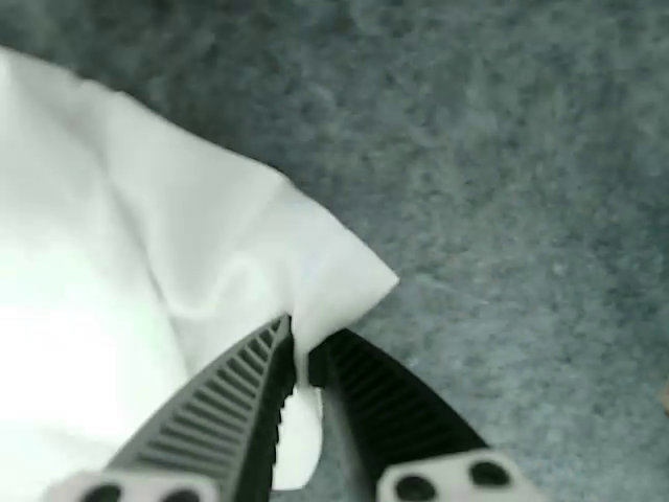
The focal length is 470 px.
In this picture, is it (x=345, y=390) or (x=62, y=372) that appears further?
(x=62, y=372)

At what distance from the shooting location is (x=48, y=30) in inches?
4.97

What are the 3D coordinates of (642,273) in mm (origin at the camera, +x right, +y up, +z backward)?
(90, -6, -138)

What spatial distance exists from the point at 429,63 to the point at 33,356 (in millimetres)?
140

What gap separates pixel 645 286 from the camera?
14.0 cm

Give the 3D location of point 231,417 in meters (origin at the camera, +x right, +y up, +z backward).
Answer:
(-0.019, -0.032, -0.090)

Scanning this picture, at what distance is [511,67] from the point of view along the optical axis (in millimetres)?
123

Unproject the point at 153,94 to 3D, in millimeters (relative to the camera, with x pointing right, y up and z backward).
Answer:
(-49, 43, -130)

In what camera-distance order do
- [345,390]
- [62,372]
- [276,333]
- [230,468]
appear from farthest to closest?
[62,372] > [276,333] > [345,390] > [230,468]

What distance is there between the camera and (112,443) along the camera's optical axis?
0.148 meters

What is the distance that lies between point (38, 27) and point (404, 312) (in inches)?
5.12

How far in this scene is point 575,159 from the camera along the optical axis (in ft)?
0.422

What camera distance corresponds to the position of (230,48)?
125 mm

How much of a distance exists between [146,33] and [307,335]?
9.0 cm

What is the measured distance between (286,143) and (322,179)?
1.4 cm

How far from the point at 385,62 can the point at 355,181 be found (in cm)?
3.2

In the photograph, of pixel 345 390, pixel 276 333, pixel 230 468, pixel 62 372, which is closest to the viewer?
pixel 230 468

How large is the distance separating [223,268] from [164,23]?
6.6 cm

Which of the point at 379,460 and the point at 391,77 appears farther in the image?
the point at 391,77

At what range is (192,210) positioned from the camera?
0.130 m

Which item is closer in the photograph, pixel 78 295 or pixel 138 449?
pixel 138 449

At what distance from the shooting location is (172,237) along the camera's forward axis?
0.131 metres

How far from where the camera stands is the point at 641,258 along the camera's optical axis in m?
0.137
